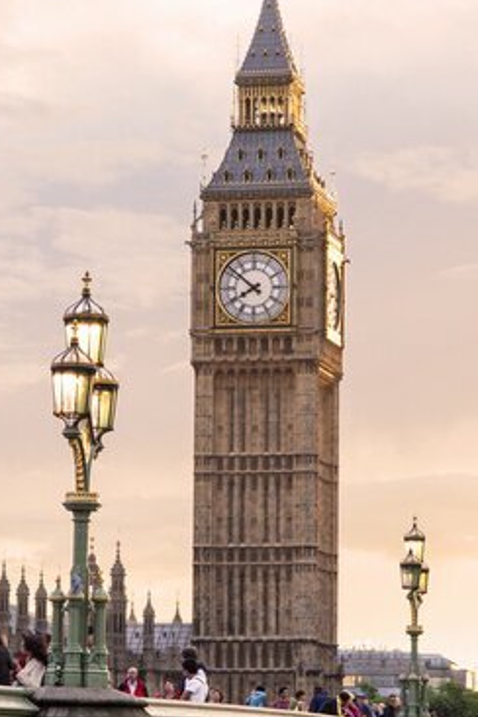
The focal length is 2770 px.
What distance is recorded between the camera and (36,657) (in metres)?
20.3

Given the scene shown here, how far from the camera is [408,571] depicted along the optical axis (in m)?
32.6

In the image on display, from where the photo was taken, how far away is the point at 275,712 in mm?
23907

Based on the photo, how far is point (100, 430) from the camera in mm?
17524

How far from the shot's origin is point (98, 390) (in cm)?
1755

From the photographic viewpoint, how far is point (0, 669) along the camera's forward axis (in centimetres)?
1802

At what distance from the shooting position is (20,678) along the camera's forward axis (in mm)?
19827
